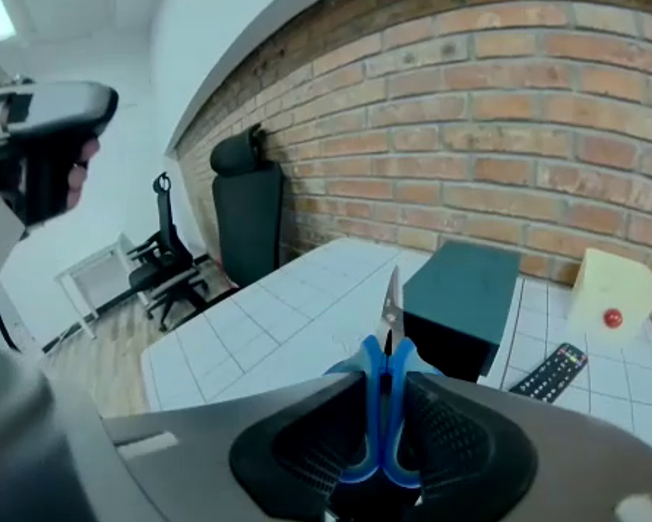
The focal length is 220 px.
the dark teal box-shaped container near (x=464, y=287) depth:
262 mm
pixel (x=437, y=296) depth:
261 mm
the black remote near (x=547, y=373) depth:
156 mm
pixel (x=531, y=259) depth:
303 mm
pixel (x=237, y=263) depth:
994 mm
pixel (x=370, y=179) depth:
531 mm
